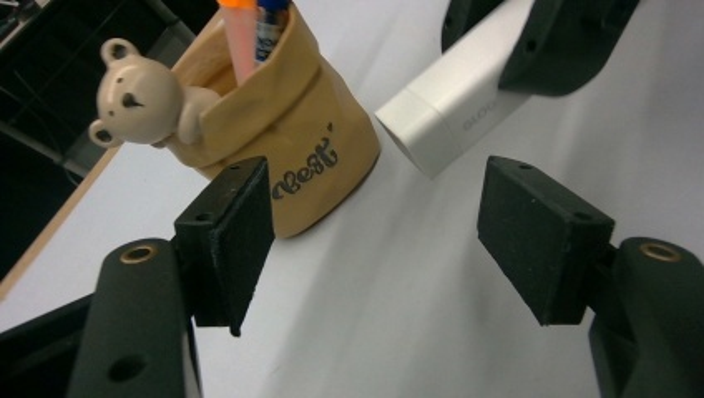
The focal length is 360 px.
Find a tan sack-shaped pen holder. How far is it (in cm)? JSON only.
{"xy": [291, 118], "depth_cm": 13.8}
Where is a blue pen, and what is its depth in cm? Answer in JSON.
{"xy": [273, 20], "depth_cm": 13.4}
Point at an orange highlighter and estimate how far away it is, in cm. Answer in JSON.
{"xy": [244, 27], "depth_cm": 14.3}
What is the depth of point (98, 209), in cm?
31.9
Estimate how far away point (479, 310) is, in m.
0.124
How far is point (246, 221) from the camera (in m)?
0.085
